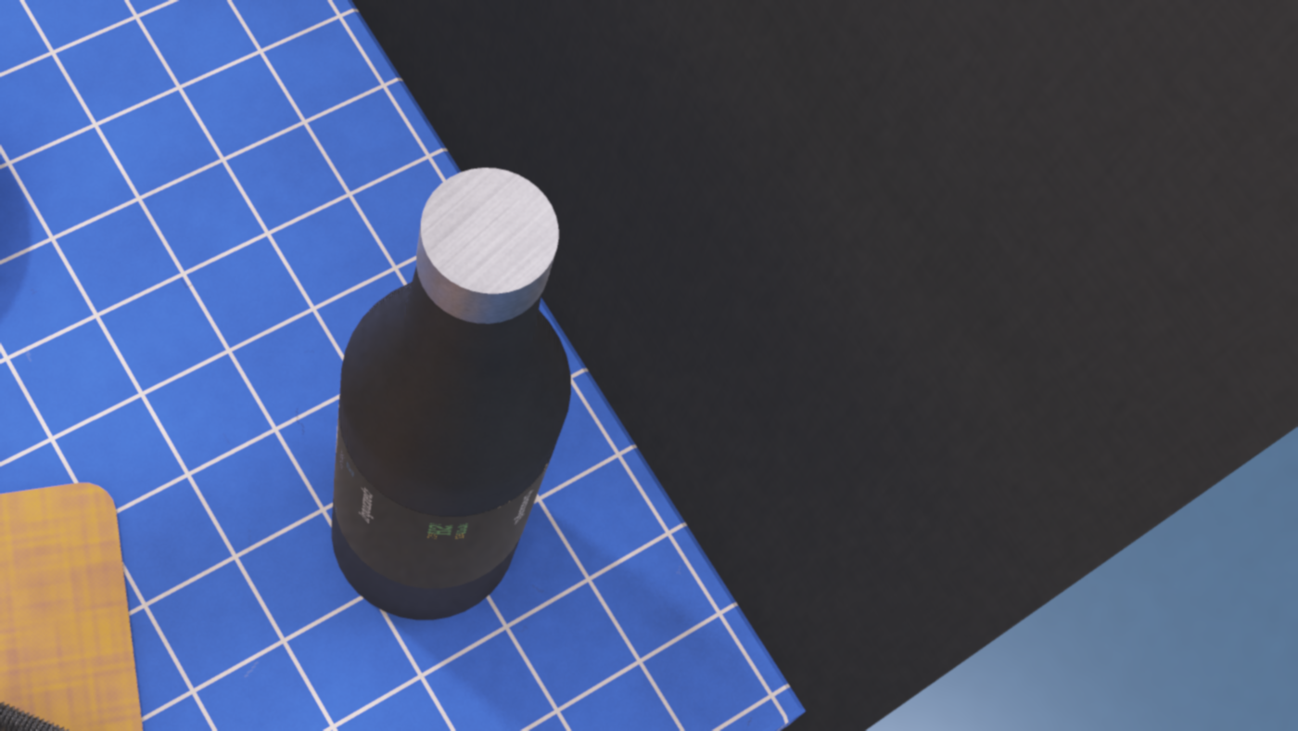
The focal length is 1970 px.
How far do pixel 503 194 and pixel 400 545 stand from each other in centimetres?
15.7

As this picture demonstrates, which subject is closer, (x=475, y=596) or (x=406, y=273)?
(x=475, y=596)

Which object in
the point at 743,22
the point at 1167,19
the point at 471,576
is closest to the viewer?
the point at 1167,19

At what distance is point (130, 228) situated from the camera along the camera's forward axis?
0.660 m

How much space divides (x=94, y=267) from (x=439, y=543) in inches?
7.24

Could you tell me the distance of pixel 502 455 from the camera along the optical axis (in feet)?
1.626

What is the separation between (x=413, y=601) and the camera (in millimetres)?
607

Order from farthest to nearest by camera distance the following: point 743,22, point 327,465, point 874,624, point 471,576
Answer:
point 874,624, point 743,22, point 327,465, point 471,576

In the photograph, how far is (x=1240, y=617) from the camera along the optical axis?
1.530m

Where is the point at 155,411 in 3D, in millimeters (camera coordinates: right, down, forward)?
(-160, 15, 638)

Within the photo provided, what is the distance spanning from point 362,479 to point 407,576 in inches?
2.56

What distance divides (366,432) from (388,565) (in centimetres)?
9.0

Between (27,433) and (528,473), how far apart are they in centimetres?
20.4

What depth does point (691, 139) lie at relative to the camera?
2.781 ft

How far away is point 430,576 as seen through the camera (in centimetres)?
57.9

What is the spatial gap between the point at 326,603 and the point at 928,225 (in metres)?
0.251

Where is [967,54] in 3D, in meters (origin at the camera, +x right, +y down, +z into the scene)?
(0.102, -0.100, 0.630)

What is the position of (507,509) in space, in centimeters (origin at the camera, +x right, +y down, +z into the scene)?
(-3.8, 3.9, 53.4)

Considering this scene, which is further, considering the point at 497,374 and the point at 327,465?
the point at 327,465

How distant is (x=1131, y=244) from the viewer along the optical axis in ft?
1.972

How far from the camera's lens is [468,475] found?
497mm

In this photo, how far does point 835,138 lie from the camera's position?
73.4 centimetres
